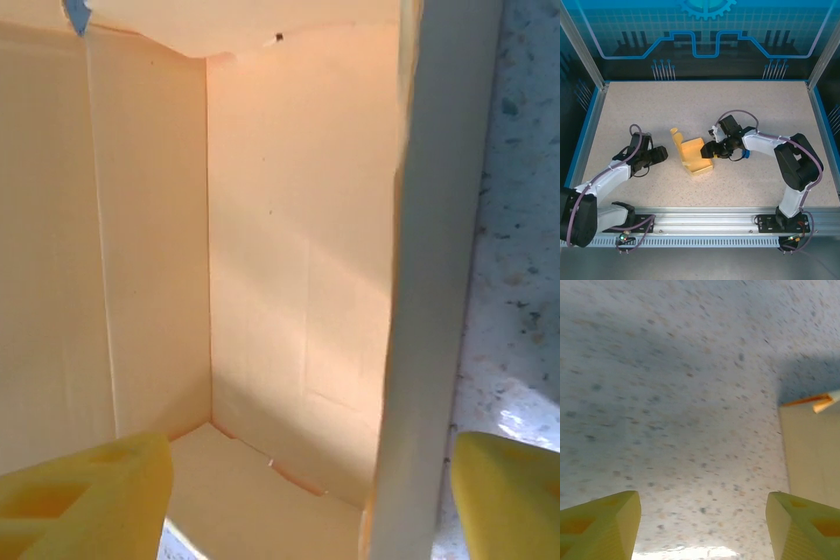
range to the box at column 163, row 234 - 159 mm
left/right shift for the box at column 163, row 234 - 51 mm left
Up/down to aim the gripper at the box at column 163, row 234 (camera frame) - up
